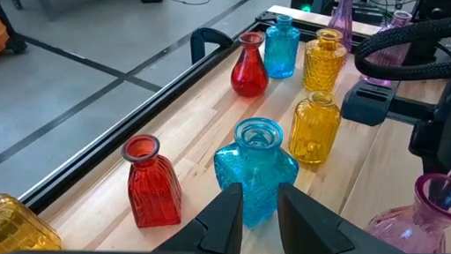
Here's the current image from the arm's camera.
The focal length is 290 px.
If the gripper was sweeping rightward in the camera view to line up with the yellow vase near (317,117) and stopped now, which describes its error, overshot or stopped short? Stopped short
Which vertical line of a 3x3 composition grid lies farther from the yellow vase near (317,117): right or left? Left
